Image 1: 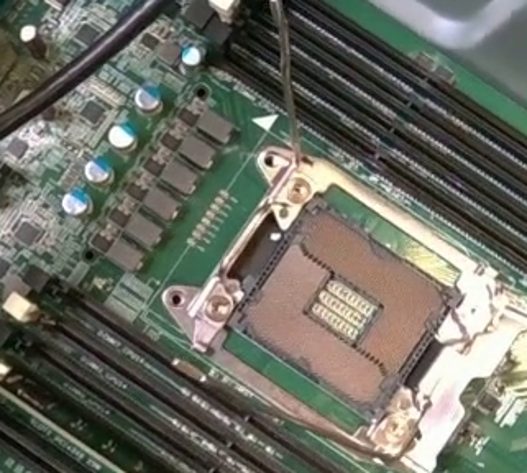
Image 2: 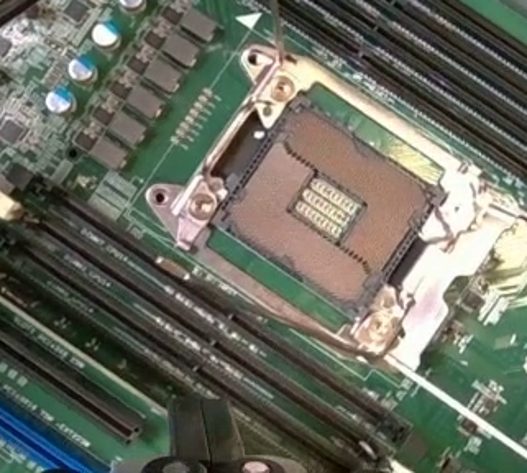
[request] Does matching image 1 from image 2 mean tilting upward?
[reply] yes
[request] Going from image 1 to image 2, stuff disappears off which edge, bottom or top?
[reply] top
